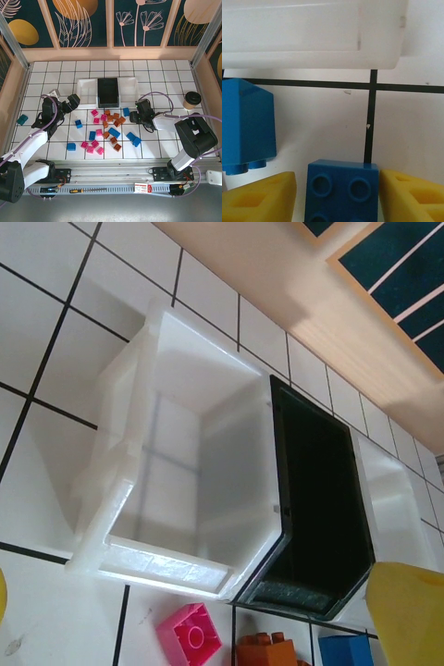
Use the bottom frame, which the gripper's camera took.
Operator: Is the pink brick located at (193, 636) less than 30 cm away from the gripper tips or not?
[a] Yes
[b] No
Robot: [a] Yes
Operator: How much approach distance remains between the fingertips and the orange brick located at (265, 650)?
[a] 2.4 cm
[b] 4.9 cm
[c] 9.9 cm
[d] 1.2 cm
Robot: [c] 9.9 cm
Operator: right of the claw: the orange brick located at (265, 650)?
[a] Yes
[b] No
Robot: [a] Yes
